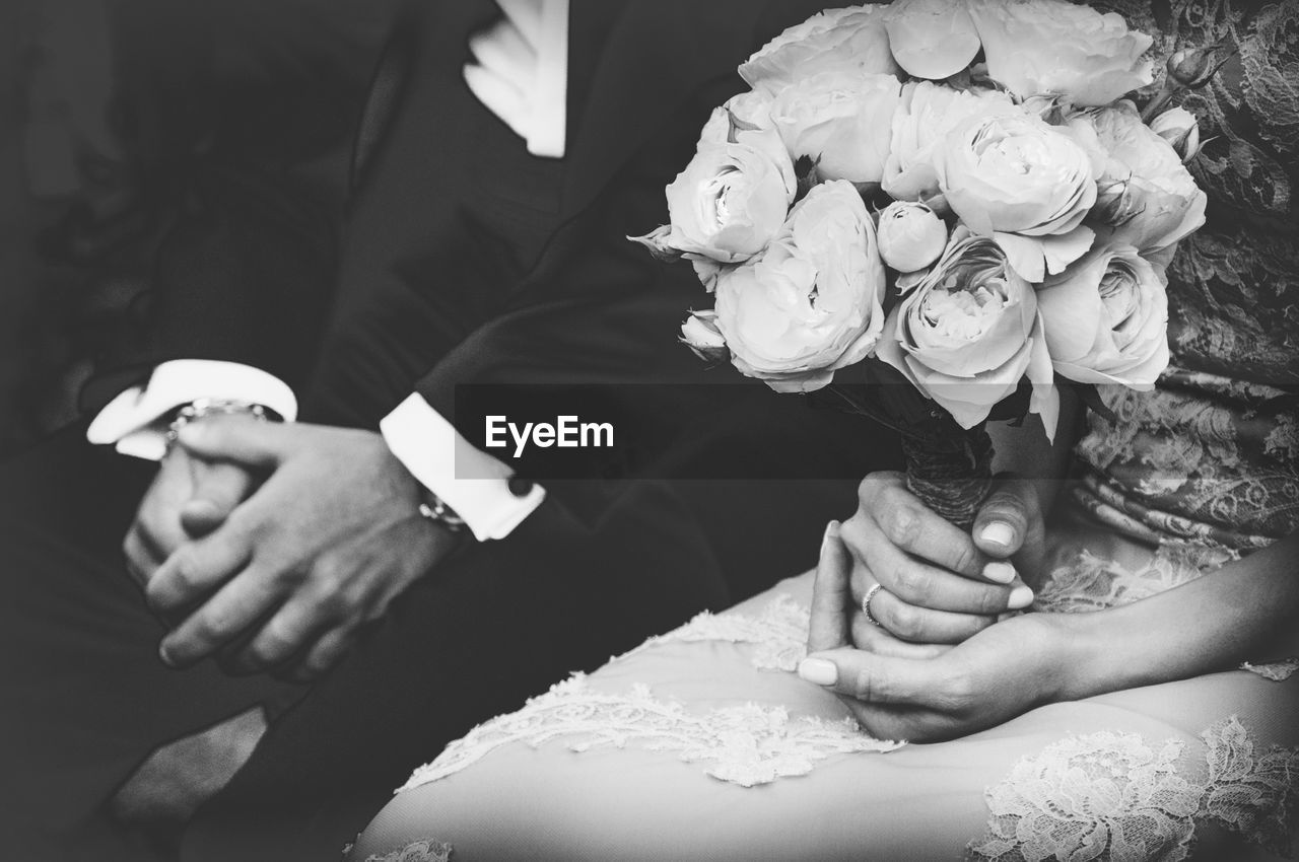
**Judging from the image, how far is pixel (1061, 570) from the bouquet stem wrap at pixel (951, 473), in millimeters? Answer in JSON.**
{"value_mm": 109}

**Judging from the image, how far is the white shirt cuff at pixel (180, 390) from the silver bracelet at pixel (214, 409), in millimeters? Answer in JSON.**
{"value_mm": 18}

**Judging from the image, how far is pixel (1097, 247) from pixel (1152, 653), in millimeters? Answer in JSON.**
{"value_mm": 175}

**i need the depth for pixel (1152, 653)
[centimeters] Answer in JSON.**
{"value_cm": 67.0}

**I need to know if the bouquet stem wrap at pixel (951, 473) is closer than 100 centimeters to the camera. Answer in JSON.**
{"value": true}

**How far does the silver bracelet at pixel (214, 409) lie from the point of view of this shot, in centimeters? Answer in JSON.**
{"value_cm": 77.8}

